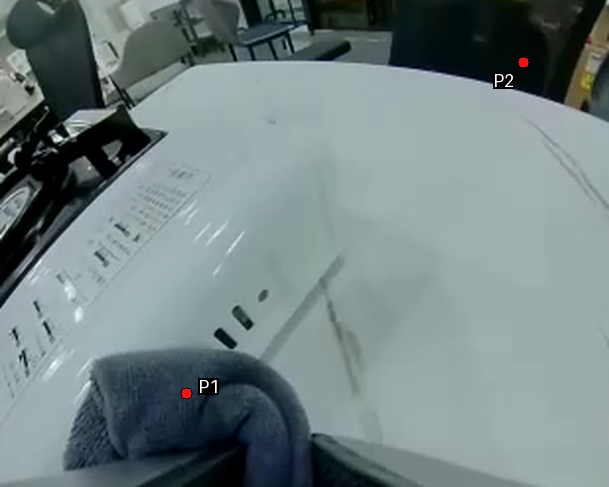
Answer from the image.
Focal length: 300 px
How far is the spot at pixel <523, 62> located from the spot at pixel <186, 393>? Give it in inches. The distance is about 33.0 inches.
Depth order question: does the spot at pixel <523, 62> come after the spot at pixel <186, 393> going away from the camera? Yep
